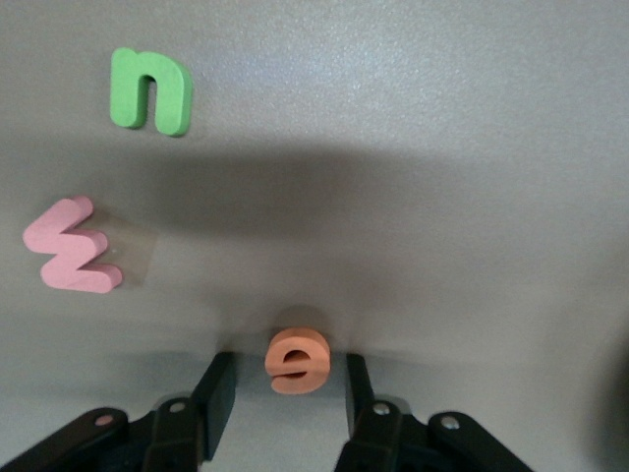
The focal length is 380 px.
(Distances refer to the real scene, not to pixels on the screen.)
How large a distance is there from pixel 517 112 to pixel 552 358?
0.323 ft

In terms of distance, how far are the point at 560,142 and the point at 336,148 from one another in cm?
7.8

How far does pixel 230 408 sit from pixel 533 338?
0.409ft

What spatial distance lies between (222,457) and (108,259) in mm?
100

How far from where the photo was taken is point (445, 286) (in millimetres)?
146

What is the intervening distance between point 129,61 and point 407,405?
0.540 feet

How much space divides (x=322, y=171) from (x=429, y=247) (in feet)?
0.160

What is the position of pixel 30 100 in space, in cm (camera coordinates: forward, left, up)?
(12.8, 9.8, 4.7)

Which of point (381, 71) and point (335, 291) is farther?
point (335, 291)

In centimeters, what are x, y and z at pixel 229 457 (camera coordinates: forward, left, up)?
(16.7, 3.9, -9.7)

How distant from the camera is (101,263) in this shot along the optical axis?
0.144m

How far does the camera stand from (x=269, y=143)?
0.132 meters

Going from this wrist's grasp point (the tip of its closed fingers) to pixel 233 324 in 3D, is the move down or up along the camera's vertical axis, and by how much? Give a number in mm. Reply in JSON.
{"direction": "up", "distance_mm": 26}

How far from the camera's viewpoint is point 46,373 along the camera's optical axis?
0.512 feet

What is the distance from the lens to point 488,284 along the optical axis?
14.5 cm

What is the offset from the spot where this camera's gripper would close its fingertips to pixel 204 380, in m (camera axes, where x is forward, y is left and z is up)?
(-0.029, 0.029, 0.009)

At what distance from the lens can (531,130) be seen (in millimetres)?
130

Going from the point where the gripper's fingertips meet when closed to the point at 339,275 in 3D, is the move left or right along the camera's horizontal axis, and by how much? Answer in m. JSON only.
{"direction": "right", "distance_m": 0.019}

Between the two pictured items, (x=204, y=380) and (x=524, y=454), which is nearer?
(x=204, y=380)

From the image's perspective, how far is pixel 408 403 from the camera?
0.522 ft

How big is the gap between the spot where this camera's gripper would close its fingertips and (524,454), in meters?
0.107

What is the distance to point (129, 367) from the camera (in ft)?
0.509

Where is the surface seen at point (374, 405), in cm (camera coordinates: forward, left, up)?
(11.6, -1.8, -5.2)

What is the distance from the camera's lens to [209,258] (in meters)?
0.143

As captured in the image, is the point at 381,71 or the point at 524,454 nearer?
the point at 381,71
